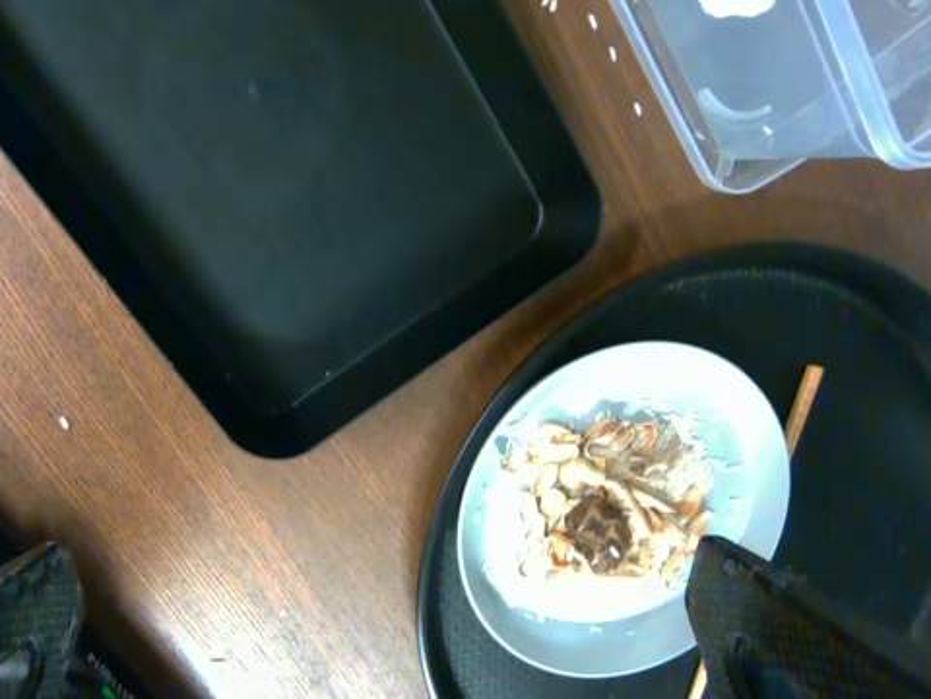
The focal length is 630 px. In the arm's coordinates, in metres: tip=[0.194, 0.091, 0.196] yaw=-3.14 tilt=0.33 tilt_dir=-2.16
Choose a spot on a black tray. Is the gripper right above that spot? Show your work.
Black tray: pixel (786, 307)
Going straight down, the gripper lands at: (306, 341)
Error right in the picture ≈ 0.259 m
Error up in the picture ≈ 0.015 m
Picture right, in the arm's axes = (cos(yaw), sin(yaw)) = (cos(-3.14), sin(-3.14)) = (-1.000, -0.002)
Picture up, in the arm's axes = (-sin(yaw), cos(yaw)) = (0.002, -1.000)
Move = error right × picture right + error up × picture up = 0.259 × (-1.000, -0.002) + 0.015 × (0.002, -1.000) = (-0.259, -0.016) m
New position = tip + move = (0.194, 0.091) + (-0.259, -0.016) = (-0.065, 0.075) m
Length of the move = √((-0.259)² + (-0.016)²) = 0.259 m
Lined up (within 0.02 m)? 0.259 ≥ 0.02, so no
